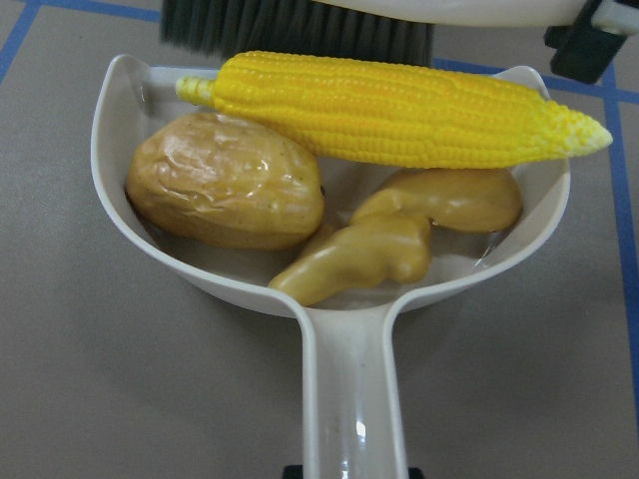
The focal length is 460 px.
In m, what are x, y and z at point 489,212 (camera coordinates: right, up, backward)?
(0.080, 0.014, -0.220)

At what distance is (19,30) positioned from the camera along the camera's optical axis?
0.987 feet

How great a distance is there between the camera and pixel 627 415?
0.23 m

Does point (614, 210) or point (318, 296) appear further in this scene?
point (614, 210)

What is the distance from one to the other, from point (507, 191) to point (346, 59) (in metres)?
0.10

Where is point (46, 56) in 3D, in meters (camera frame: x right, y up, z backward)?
(-0.174, 0.119, -0.294)

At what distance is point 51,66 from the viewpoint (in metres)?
0.29

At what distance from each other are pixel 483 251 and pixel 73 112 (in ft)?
0.82

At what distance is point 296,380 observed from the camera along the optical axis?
0.750 feet

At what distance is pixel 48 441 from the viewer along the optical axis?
0.696ft

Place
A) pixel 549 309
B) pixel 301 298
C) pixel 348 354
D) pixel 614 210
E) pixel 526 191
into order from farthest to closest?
pixel 614 210 → pixel 549 309 → pixel 526 191 → pixel 301 298 → pixel 348 354

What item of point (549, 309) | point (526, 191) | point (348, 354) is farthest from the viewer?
point (549, 309)

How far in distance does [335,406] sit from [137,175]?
0.444 ft

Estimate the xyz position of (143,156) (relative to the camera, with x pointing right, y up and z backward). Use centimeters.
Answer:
(-8.0, 3.9, -21.2)

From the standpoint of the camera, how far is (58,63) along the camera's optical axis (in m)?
0.29

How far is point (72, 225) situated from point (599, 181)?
1.010 ft

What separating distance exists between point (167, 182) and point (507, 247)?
0.527 ft

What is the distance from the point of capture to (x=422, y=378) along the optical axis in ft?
0.76

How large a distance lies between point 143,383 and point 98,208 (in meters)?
0.10

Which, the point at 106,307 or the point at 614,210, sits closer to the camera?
the point at 106,307

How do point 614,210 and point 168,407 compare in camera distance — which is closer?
point 168,407

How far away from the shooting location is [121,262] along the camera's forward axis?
246mm

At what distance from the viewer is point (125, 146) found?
235 mm
